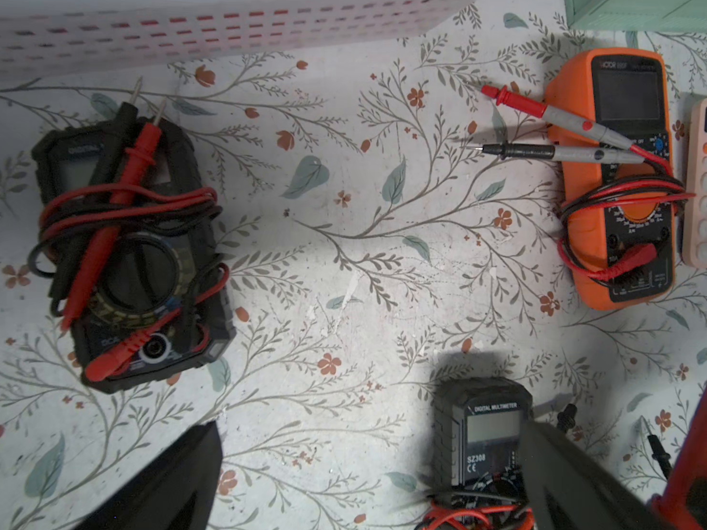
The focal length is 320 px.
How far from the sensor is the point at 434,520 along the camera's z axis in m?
0.201

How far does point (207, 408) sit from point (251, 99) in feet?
0.581

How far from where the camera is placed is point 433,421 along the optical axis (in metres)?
0.232

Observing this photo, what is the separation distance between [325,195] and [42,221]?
137mm

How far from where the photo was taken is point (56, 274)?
144 mm

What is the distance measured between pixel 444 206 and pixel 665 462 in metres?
0.284

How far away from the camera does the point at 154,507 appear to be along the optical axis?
2.88 inches

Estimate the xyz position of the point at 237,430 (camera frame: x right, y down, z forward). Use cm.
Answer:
(-7.0, 9.4, 20.1)

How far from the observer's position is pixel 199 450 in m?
0.091

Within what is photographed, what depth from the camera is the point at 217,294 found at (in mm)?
164

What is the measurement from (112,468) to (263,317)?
4.31 inches

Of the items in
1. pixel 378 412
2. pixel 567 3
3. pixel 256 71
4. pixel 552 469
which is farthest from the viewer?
pixel 567 3

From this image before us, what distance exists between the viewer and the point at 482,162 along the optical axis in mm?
238

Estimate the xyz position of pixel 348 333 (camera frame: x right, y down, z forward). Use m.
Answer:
(-0.003, 0.042, 0.216)

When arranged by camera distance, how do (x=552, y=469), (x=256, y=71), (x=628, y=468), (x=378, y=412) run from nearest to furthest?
(x=552, y=469), (x=256, y=71), (x=378, y=412), (x=628, y=468)

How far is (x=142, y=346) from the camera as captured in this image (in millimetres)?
156

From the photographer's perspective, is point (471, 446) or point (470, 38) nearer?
point (471, 446)

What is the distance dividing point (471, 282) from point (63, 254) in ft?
0.767

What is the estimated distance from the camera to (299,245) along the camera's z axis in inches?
8.19

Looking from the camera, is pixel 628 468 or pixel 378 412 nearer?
pixel 378 412

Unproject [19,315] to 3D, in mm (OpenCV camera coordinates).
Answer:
(-174, 24, 175)

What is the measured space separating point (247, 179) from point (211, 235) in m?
0.046
